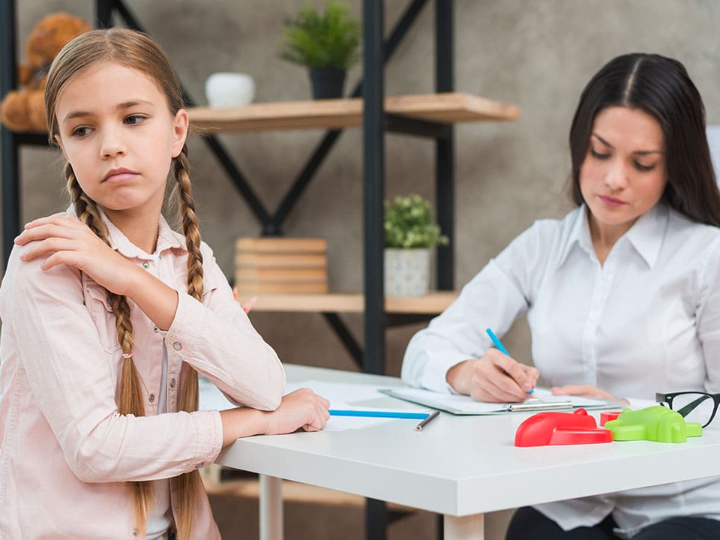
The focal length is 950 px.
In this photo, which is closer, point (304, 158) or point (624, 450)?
point (624, 450)

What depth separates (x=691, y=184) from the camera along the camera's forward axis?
1.63 meters

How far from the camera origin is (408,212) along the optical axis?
97.3 inches

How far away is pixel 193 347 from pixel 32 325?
0.17 m

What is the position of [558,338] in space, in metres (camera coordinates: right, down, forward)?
(0.36, 0.12, 1.70)

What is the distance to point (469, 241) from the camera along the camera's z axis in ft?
9.06

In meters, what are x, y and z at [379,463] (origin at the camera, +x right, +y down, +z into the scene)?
(0.02, 0.19, 0.92)

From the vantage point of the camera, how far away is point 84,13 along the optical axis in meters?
3.19

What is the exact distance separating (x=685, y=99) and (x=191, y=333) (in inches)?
38.8

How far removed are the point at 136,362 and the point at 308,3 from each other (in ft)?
6.65

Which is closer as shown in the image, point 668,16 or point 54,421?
point 54,421

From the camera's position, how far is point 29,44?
2.77 metres

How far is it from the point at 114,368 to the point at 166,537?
9.0 inches

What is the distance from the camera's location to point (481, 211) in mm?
2735

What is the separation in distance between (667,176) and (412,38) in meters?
1.31

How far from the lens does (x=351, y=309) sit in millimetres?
2451

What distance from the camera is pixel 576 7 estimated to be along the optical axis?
2583 millimetres

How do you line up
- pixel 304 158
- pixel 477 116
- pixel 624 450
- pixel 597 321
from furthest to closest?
pixel 304 158, pixel 477 116, pixel 597 321, pixel 624 450

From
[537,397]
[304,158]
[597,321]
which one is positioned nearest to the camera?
[537,397]

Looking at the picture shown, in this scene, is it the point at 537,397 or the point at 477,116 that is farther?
the point at 477,116

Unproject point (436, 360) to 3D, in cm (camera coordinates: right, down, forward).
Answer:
(13, 15, 156)

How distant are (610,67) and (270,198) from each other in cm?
153

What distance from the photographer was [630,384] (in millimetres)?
1644
